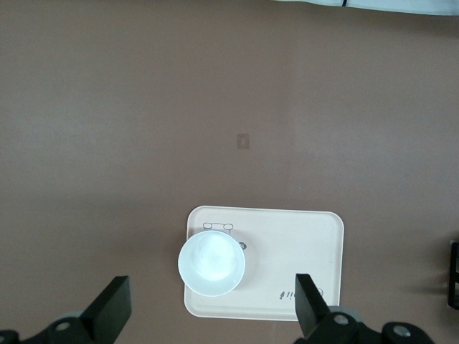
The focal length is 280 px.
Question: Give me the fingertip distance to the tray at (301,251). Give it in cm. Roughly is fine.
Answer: 42

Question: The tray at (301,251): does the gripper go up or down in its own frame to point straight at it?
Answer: down

